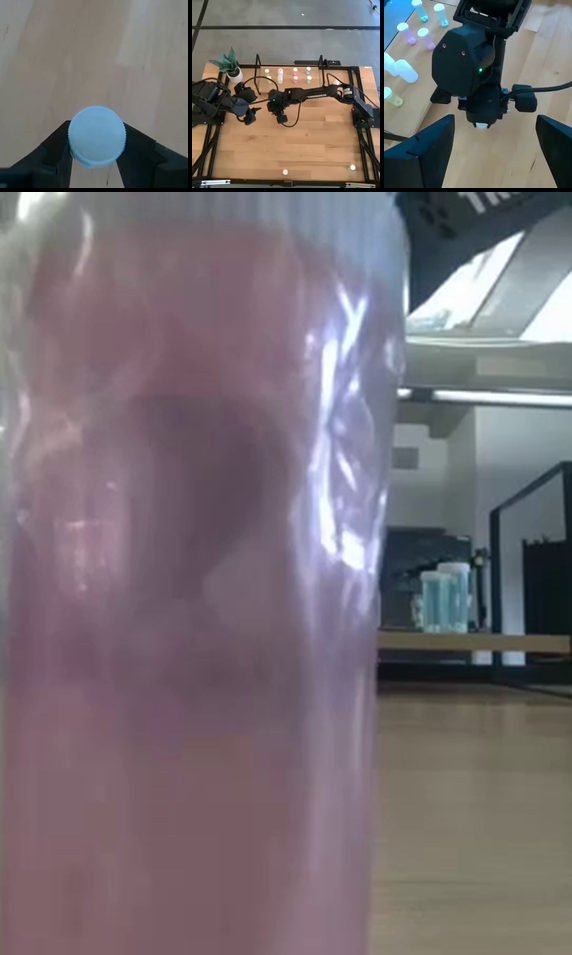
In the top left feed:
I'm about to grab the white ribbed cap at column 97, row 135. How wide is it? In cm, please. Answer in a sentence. To fit around the white ribbed cap at column 97, row 135, the fingers should spread 2.6 cm.
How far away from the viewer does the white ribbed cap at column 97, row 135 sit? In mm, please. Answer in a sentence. Relative to the camera, the white ribbed cap at column 97, row 135 sits at a depth of 81 mm.
